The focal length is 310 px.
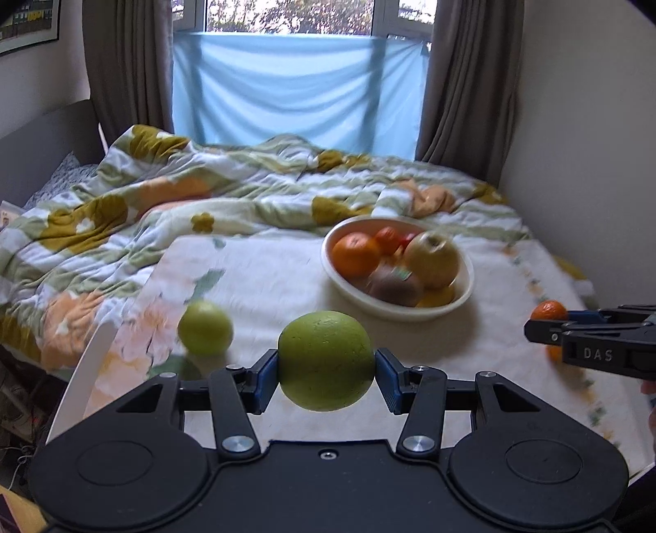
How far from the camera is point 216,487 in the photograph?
4.7 centimetres

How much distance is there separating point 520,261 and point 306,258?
364 millimetres

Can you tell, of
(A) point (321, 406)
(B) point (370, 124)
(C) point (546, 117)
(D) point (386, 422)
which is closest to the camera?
(A) point (321, 406)

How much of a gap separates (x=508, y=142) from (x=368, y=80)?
0.74 meters

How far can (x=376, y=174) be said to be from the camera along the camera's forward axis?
1058 mm

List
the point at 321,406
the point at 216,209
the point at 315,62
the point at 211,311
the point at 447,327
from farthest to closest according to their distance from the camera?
1. the point at 315,62
2. the point at 216,209
3. the point at 447,327
4. the point at 211,311
5. the point at 321,406

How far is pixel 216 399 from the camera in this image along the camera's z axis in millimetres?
83

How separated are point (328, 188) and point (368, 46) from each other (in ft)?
2.80

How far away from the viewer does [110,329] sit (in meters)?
0.26

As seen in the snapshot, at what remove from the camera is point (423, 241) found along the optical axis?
35.1 centimetres

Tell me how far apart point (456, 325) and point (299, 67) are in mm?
1432

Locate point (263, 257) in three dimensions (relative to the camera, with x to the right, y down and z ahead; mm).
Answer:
(-88, -39, 403)

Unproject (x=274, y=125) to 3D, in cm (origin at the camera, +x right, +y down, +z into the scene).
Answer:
(-27.7, -82.3, 139.4)

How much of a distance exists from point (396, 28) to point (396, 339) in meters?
1.52

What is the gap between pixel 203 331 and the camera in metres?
0.26

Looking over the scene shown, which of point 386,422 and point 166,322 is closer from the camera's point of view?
point 386,422

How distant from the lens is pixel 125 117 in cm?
108.3

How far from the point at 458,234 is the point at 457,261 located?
0.57m

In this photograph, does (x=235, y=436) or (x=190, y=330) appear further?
(x=190, y=330)

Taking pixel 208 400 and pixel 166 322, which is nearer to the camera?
pixel 208 400

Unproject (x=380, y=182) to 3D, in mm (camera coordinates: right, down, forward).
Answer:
(183, -365, 1021)

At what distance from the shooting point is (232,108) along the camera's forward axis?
4.323 ft

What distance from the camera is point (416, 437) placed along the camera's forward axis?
2.54 inches
